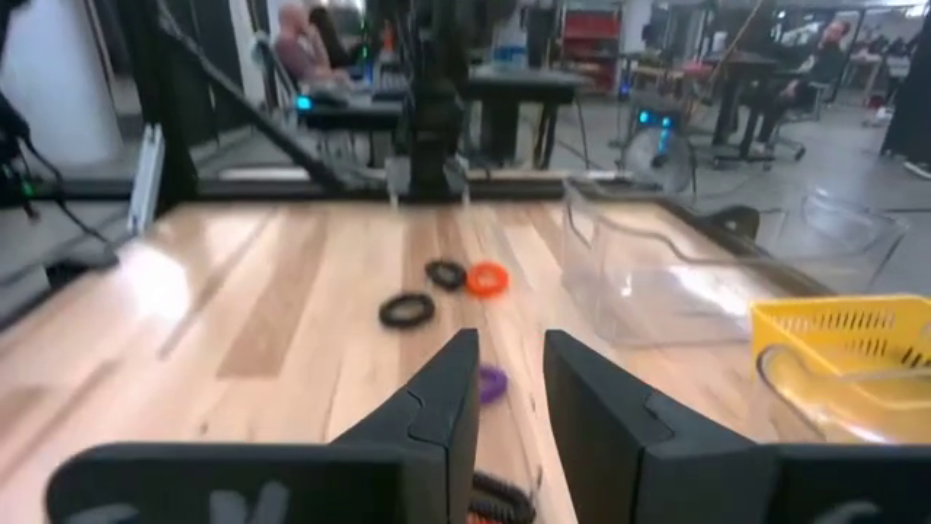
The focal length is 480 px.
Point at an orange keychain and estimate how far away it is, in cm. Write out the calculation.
Position in the image: (486, 278)
Opposite edges: (467, 280), (508, 280)
Apparent span = 508 - 467 = 41 px
Actual span ≈ 4.1 cm
Distance = focal length × actual span / apparent span = 480 × 4.1 / 41 = 48.0 cm
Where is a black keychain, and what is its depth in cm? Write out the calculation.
Position in the image: (409, 310)
Opposite edges: (380, 310), (434, 310)
Apparent span = 434 - 380 = 54 px
Actual span ≈ 4.8 cm
Distance = focal length × actual span / apparent span = 480 × 4.8 / 54 = 42.7 cm
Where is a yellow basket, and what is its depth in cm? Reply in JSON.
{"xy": [841, 376], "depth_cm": 27.0}
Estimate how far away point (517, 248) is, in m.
0.573
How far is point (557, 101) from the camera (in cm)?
120.1
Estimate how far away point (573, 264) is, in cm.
45.5
